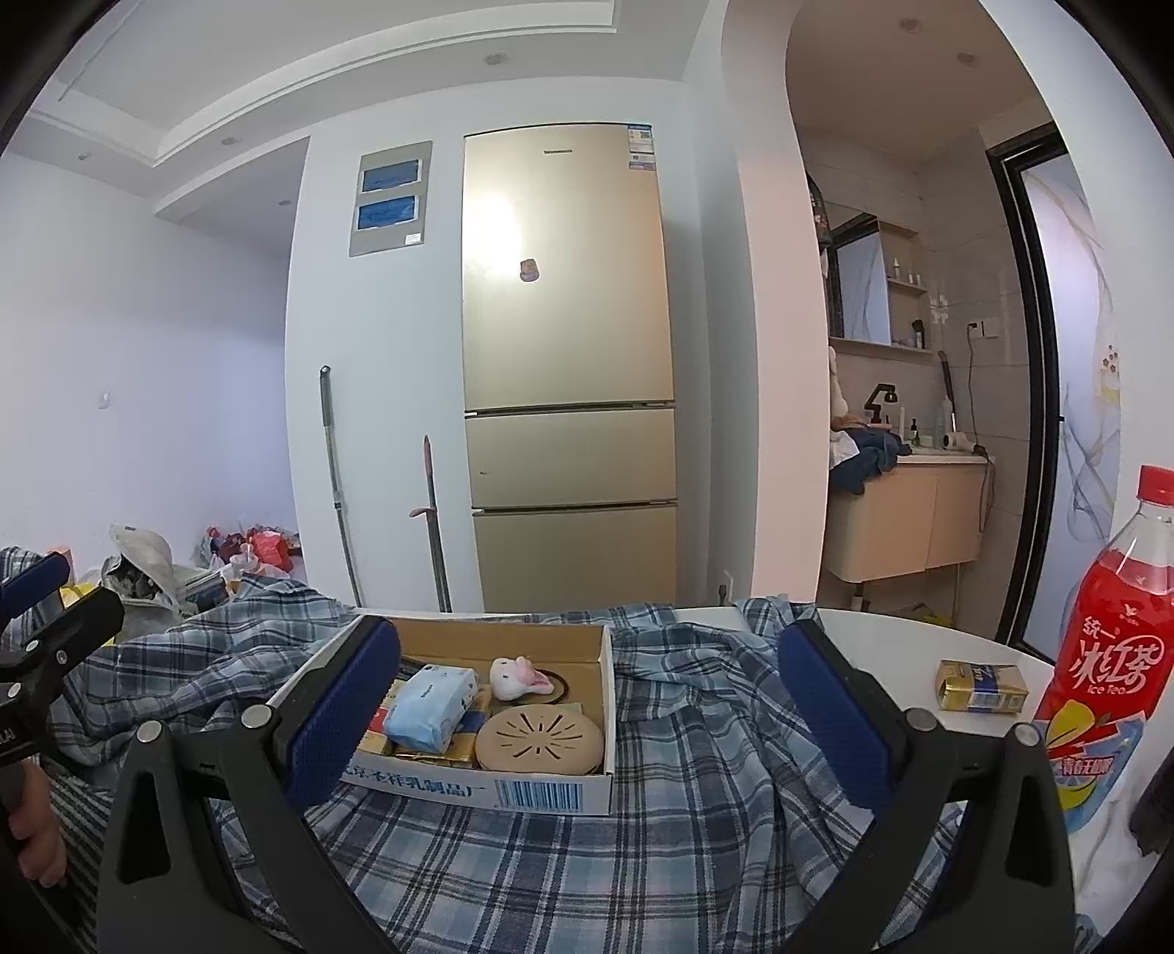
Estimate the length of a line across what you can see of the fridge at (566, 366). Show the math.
Physical size ≈ 52.1 cm
Edge pixels: (463, 372), (671, 361)
Size in pixels = √((671 − 463)² + (372 − 361)²) = 208 px
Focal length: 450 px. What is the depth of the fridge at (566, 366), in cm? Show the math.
Distance = focal length × physical size ÷ size in pixels = 450 × 52.1 ÷ 208 = 112.7 cm
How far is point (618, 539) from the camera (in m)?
1.150
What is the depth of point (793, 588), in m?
1.281
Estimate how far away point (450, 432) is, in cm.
160.7
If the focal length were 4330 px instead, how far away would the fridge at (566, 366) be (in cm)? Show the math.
Distance = focal length × physical size ÷ size in pixels = 4330 × 52.1 ÷ 208 = 1084.6 cm
